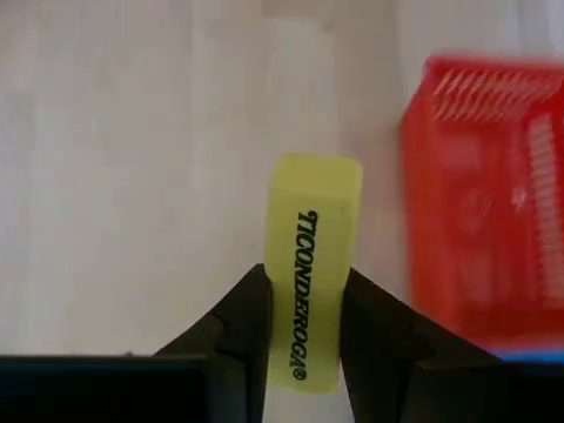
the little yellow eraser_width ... 2 cm.
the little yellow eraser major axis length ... 6 cm.
